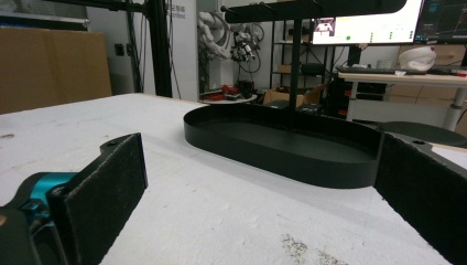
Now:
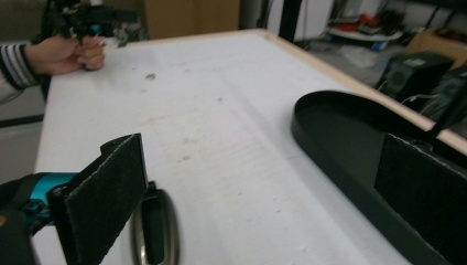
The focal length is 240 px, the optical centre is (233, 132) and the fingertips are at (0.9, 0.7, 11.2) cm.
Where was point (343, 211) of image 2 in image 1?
[251, 174]
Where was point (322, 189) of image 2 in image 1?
[228, 166]
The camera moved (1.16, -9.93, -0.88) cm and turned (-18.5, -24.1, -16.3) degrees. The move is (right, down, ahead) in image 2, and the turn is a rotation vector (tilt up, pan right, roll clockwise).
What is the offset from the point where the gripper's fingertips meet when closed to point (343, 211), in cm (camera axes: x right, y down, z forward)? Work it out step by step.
Same point in image 1: (251, 174)
Lens distortion: small
With the camera's turn undone = (251, 174) rotated by (18.5, 24.1, 16.3) degrees = (358, 116)
Shift in y = 116 − 211 = -95 px
Pixels from centre = 116 − 132 = -16 px
Depth = (focal length × move down − pixels from centre × move ahead) / shift = (240 × (-9.93) − (-16) × (-0.88)) / (-95) = (-2383.2 − 14.08) / (-95) = -2397.28 / (-95) = 25.2 cm
Right of the camera = (x − centre x) × depth / focal length = (343 − 233) × 25.2 / 240 = 11.6 cm
Down from the camera = (y − centre y) × depth / focal length = (211 − 132) × 25.2 / 240 = 8.3 cm
From the fingertips = (right, down, depth) − fingertips = (11.6, 8.3, 25.2) − (0.9, 0.7, 11.2) = (10.7, 7.6, 14.0) cm
Would closing now pinch that exact spot? no
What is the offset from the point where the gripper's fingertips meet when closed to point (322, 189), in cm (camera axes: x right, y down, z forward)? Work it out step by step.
Same point in image 1: (228, 166)
Lens distortion: small
With the camera's turn undone = (228, 166) rotated by (18.5, 24.1, 16.3) degrees = (335, 100)
Shift in y = 100 − 189 = -89 px
Pixels from centre = 100 − 132 = -32 px
Depth = (focal length × move down − pixels from centre × move ahead) / shift = (240 × (-9.93) − (-32) × (-0.88)) / (-89) = (-2383.2 − 28.16) / (-89) = -2411.36 / (-89) = 27.1 cm
Right of the camera = (x − centre x) × depth / focal length = (322 − 233) × 27.1 / 240 = 10.0 cm
Down from the camera = (y − centre y) × depth / focal length = (189 − 132) × 27.1 / 240 = 6.4 cm
From the fingertips = (right, down, depth) − fingertips = (10.0, 6.4, 27.1) − (0.9, 0.7, 11.2) = (9.1, 5.7, 15.9) cm
Would closing now pinch that exact spot? no
